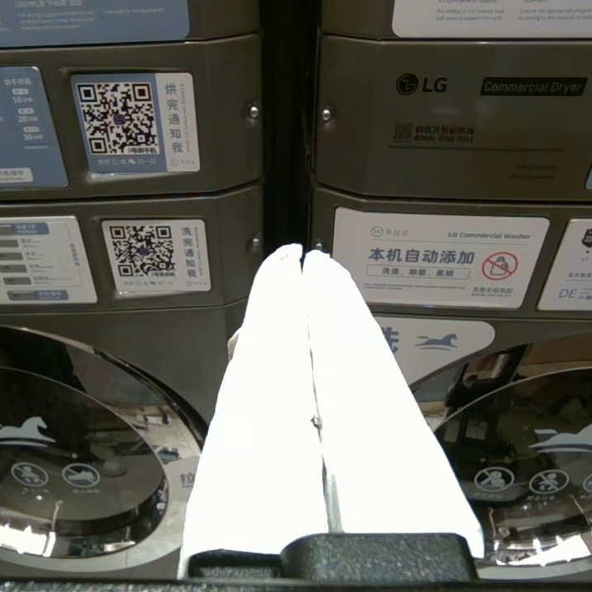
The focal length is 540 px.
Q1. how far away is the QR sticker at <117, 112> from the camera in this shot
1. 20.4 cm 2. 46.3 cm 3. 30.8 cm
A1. 2

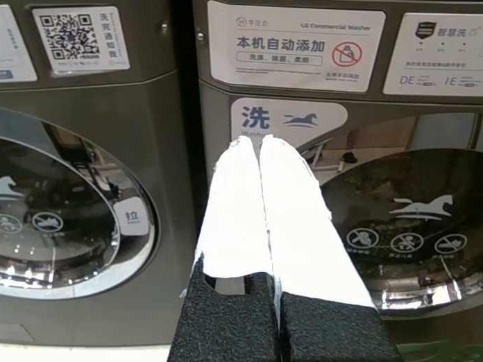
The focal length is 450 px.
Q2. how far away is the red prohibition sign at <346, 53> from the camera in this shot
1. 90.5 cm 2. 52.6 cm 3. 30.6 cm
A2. 2

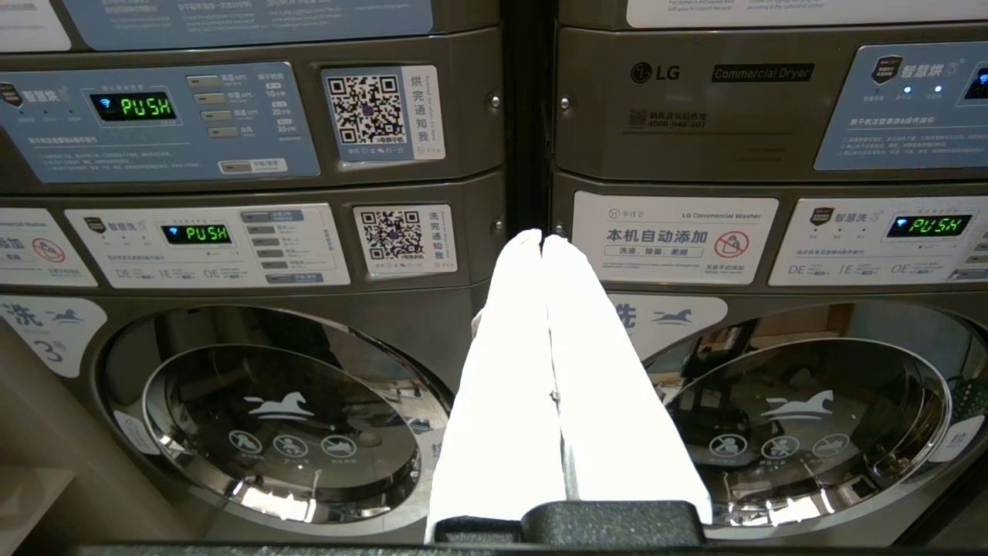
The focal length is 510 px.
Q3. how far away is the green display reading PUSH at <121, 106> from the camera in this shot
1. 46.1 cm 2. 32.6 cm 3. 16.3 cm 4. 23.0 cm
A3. 1

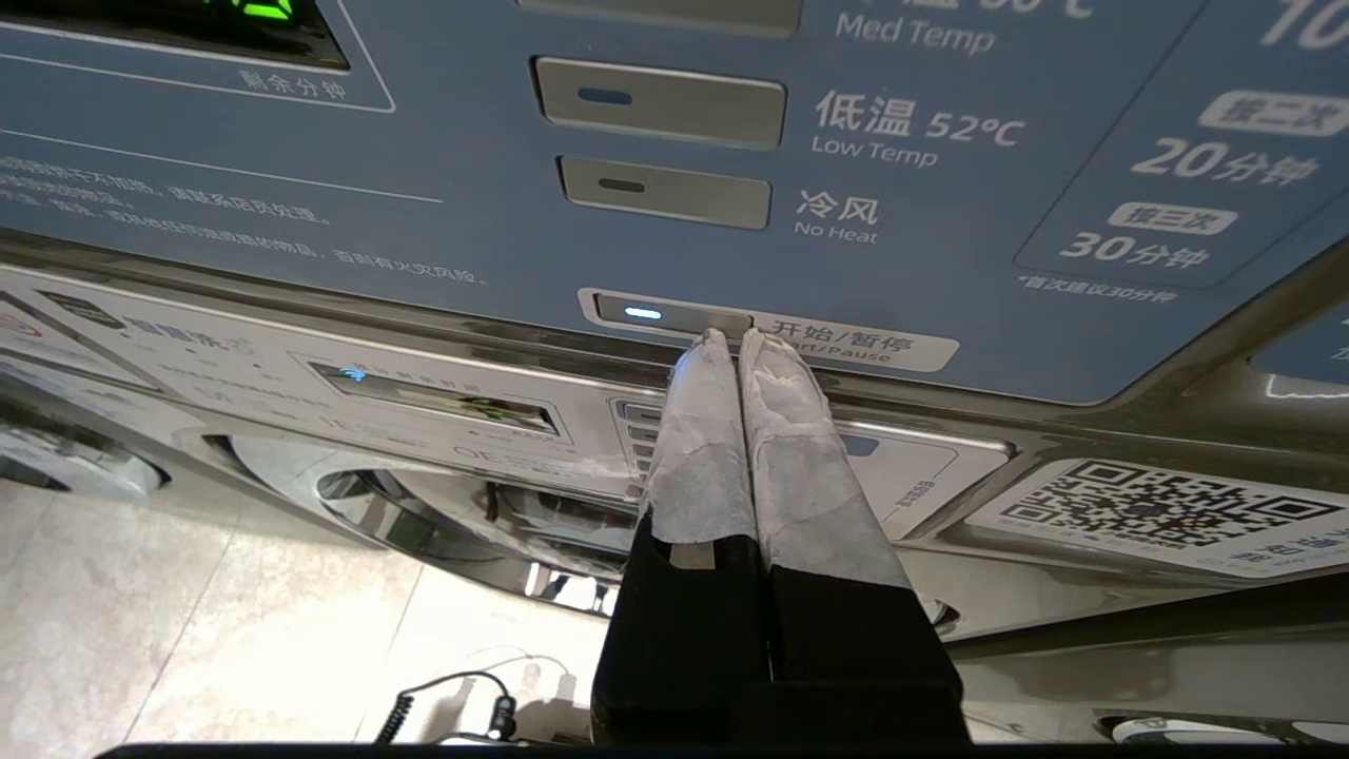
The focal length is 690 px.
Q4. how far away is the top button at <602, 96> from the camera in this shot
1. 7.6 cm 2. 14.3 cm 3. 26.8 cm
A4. 1

